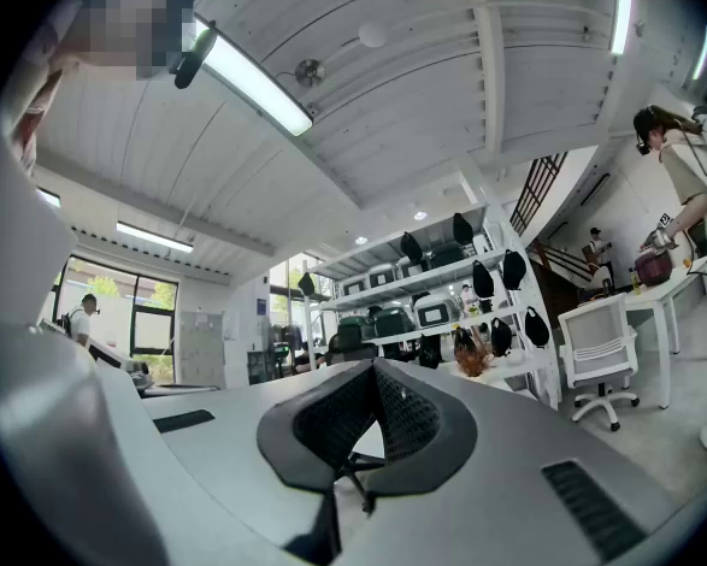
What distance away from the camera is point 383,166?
1.914 meters

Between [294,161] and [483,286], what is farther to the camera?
[294,161]

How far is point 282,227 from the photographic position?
9.034ft

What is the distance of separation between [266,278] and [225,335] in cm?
193.4

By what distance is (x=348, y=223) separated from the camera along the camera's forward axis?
8.325 ft

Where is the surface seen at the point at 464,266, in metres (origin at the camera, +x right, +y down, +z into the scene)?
(0.805, -0.114, 1.182)

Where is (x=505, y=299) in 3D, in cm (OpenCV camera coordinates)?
(144.5, 17.4, 140.9)

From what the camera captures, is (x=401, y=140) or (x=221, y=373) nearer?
(x=401, y=140)

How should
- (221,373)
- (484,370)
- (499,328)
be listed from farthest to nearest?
(221,373) > (499,328) > (484,370)

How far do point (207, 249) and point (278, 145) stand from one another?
8.961 ft

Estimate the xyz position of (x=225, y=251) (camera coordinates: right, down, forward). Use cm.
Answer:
(-246.9, -58.5, 314.5)

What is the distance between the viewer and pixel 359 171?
1.958 metres

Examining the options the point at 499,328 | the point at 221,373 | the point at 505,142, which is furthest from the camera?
the point at 221,373

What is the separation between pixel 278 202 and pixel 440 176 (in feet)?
6.886

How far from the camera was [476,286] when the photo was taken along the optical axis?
42.11 inches

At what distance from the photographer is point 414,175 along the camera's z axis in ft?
6.652

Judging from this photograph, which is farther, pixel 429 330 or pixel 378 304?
pixel 378 304

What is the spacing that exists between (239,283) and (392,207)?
3.821 meters

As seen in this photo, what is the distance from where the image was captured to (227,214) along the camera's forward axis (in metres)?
2.274

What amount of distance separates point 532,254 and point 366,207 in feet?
17.774

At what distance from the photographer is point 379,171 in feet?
6.499

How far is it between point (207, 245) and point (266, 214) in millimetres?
1481

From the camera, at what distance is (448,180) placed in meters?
1.828
